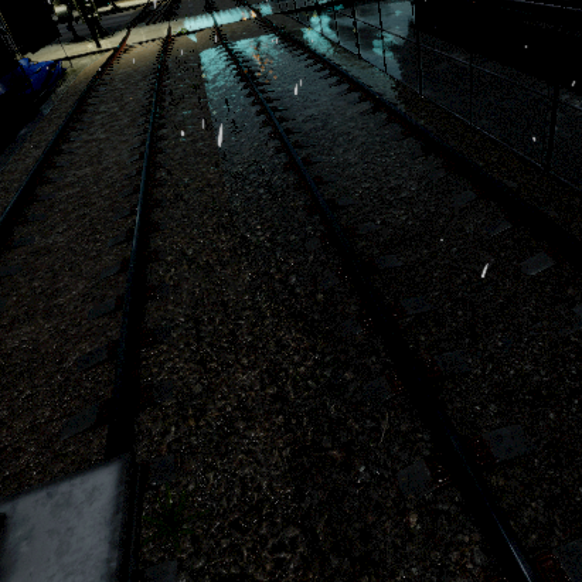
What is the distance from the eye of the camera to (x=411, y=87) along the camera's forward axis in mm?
9231

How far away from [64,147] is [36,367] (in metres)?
7.00

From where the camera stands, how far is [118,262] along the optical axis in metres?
6.10

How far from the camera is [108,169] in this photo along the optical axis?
8.84m

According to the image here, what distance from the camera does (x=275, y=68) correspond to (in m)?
12.5

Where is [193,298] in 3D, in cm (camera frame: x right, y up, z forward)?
(-106, -4, 529)

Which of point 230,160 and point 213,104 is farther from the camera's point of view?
point 213,104

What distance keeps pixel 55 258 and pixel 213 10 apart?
25.3 metres

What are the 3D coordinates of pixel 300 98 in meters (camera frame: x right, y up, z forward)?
(0.23, 4.43, 9.96)

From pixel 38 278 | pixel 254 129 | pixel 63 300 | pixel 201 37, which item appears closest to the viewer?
pixel 63 300

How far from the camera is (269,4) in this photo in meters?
23.4

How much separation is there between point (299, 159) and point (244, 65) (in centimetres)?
794

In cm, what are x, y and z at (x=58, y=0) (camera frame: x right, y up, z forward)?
(-1172, 1490, 2331)

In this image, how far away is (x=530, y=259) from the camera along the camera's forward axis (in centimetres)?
439

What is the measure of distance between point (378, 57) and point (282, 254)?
9.23 m

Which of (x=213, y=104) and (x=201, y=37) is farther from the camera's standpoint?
(x=201, y=37)

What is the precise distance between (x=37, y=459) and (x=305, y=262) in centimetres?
297

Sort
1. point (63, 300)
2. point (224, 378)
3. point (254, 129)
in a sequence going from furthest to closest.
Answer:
point (254, 129) → point (63, 300) → point (224, 378)

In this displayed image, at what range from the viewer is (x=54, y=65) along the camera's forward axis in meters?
18.6

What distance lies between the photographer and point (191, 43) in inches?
739

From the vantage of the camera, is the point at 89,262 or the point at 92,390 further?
the point at 89,262

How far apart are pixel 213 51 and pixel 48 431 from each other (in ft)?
50.6

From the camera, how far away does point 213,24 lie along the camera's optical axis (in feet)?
69.3
